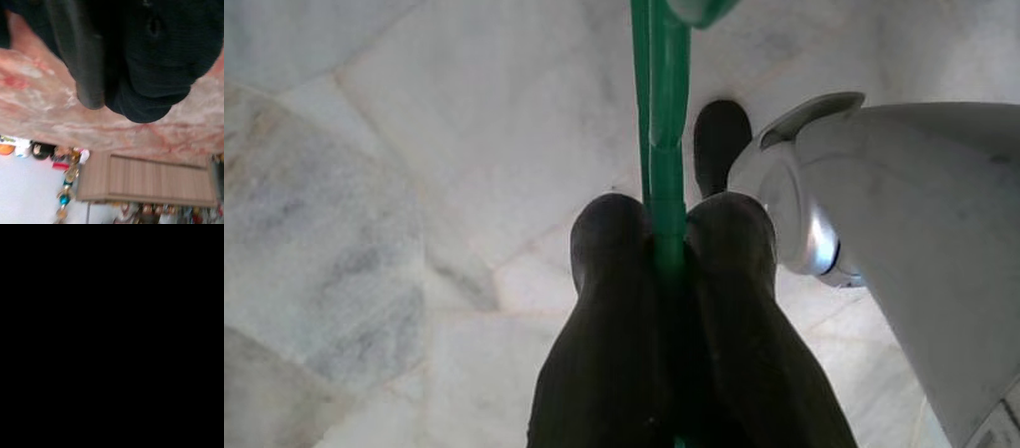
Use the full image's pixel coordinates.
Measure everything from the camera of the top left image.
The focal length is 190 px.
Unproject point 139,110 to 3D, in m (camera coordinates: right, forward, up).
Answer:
(0.012, 0.081, 0.001)

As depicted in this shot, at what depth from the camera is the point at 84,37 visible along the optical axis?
0.233 ft

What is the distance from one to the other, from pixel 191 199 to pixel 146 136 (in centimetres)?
50.8

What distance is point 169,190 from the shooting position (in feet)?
2.814

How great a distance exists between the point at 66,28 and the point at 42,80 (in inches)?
10.40

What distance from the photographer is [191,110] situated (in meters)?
0.423

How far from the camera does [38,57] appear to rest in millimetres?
263

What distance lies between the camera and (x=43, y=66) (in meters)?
0.280

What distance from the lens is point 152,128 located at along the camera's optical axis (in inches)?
20.96

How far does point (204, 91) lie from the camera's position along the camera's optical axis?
1.137 ft

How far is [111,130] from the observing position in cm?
54.4

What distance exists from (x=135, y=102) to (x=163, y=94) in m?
0.013

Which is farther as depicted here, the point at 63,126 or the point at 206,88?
the point at 63,126

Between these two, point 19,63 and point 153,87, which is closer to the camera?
point 153,87

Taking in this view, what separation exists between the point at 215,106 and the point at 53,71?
1.118 ft

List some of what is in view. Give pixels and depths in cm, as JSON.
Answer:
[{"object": "black cloth", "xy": [146, 89], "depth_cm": 6.7}]

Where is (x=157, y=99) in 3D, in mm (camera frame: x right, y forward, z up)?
(18, 73, 5)

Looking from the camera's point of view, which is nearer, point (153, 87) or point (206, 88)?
point (153, 87)
